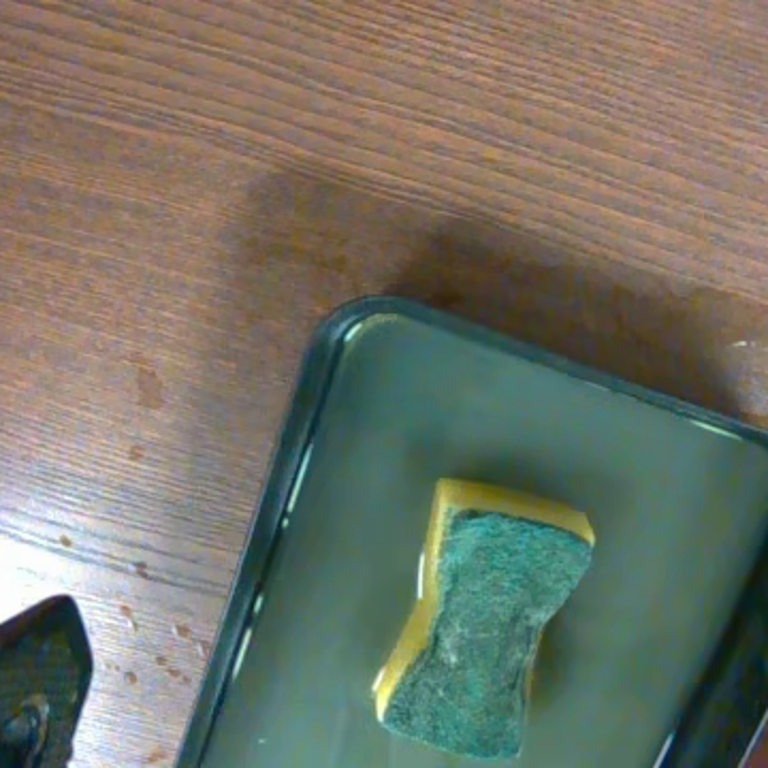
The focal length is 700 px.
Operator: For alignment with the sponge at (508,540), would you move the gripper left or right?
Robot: Pretty sure it's right.
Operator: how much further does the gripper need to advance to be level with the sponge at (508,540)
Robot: Estimated 11.4 centimetres.
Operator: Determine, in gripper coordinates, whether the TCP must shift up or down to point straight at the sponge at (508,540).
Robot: You'd move down.
